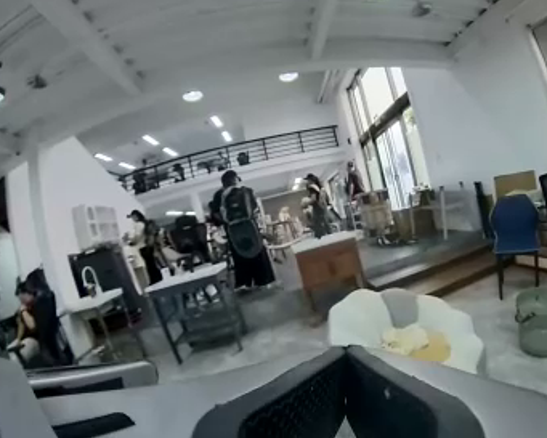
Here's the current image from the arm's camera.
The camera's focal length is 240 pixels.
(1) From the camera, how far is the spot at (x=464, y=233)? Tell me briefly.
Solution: The spot at (x=464, y=233) sits about 8.6 feet away.
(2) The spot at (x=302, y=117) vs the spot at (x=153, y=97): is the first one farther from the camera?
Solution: yes
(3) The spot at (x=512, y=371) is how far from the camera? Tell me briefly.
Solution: I'd estimate 2.3 feet.
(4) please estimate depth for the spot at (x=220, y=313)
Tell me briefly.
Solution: 8.2 feet or so.
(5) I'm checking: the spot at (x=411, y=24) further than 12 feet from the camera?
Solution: no
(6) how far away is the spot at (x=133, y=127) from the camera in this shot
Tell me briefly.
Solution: About 22.0 feet from the camera.
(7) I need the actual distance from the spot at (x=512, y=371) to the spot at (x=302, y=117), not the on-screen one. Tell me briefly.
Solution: About 23.2 feet apart.
